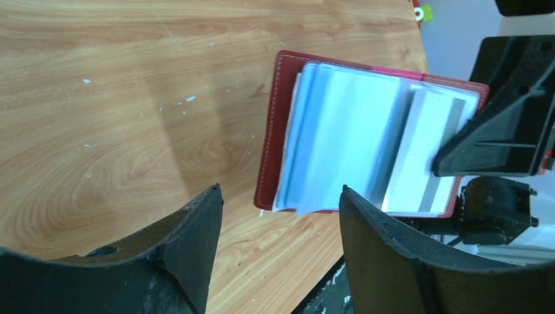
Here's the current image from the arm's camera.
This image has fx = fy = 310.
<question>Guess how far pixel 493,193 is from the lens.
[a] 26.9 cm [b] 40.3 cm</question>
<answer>b</answer>
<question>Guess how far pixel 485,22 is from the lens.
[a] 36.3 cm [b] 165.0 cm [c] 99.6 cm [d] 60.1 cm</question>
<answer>d</answer>
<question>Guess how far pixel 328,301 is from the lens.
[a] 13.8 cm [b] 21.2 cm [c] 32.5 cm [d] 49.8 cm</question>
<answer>c</answer>
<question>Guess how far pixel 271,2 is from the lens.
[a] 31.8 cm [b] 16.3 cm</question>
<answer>a</answer>
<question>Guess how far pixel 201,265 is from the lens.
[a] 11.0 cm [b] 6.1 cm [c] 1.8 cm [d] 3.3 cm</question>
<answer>a</answer>
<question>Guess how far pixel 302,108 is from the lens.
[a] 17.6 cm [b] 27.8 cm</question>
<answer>a</answer>
